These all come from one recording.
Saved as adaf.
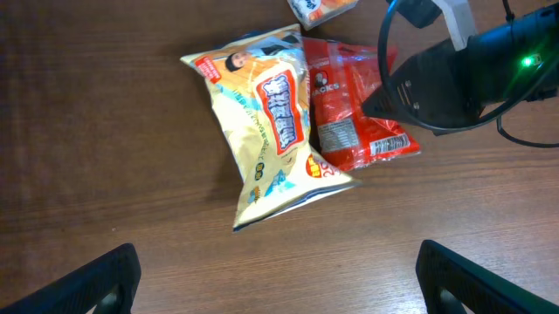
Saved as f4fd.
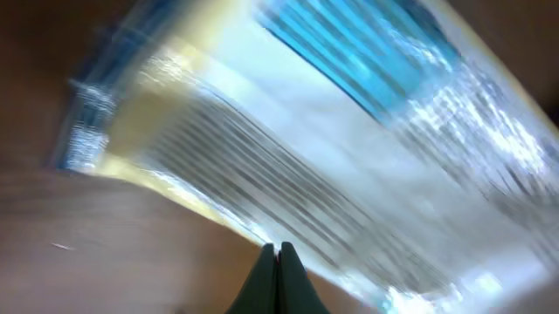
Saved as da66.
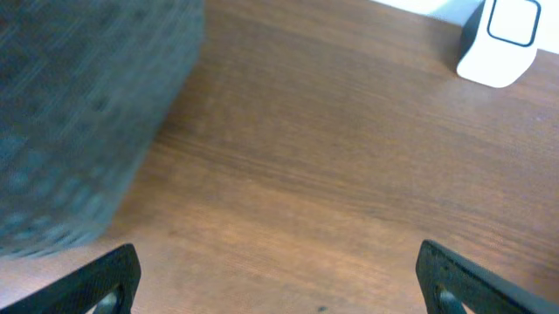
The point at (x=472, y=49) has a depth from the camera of 43.7 centimeters.
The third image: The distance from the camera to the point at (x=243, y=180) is 35.3 centimeters.
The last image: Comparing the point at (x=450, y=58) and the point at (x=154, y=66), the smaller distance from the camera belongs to the point at (x=154, y=66).
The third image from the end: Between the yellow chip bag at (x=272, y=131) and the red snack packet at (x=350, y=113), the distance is 8.7 centimeters.
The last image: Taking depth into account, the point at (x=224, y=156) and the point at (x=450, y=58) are 43.0 centimeters apart.
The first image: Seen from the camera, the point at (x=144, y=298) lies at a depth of 30.2 centimeters.
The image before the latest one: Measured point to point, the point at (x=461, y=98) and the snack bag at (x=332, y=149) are 6.2 centimeters apart.
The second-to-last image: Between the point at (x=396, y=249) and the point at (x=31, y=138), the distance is 21.8 centimeters.
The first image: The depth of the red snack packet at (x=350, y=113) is 30.2 centimeters.
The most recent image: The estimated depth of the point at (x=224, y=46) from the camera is 45.0 centimeters.
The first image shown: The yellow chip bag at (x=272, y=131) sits 28.7 centimeters from the camera.
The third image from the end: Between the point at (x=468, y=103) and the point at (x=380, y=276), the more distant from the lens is the point at (x=380, y=276).
